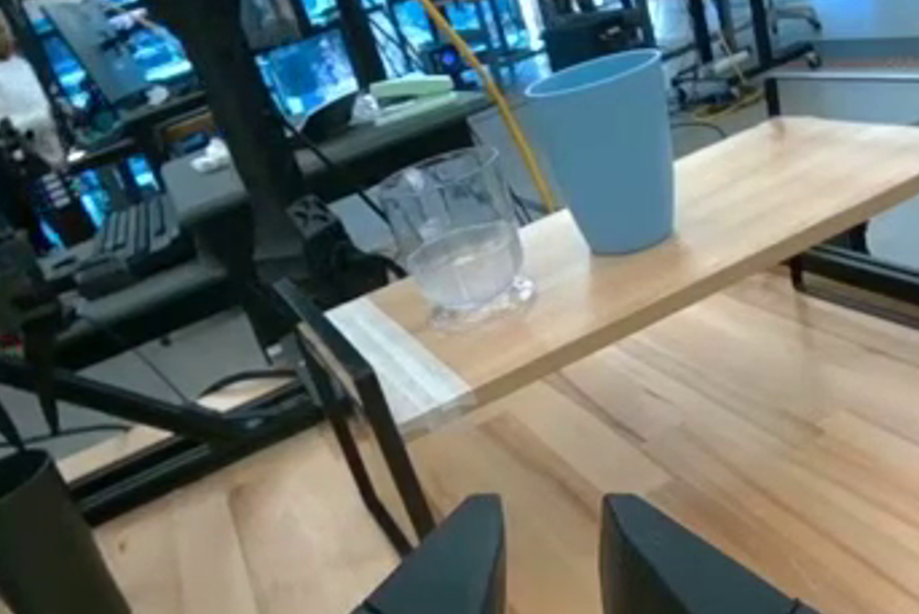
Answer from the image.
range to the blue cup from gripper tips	405 mm
